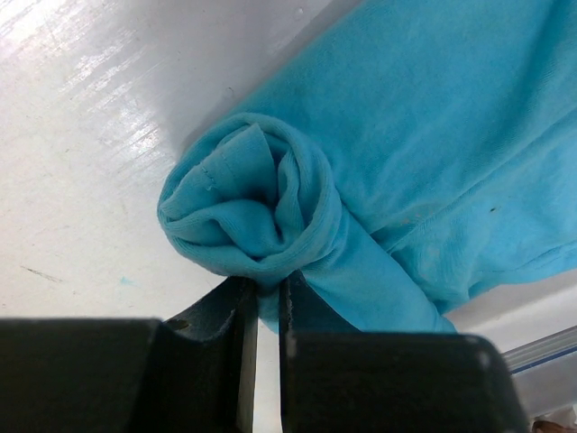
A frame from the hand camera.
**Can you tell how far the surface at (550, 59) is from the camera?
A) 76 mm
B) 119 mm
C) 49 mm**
B

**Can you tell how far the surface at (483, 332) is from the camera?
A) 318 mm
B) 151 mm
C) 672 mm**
A

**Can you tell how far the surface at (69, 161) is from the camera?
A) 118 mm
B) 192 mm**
A

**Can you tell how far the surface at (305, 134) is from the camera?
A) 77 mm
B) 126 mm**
B

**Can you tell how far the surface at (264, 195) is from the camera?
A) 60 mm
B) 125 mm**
B

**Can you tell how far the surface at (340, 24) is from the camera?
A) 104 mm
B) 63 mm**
A

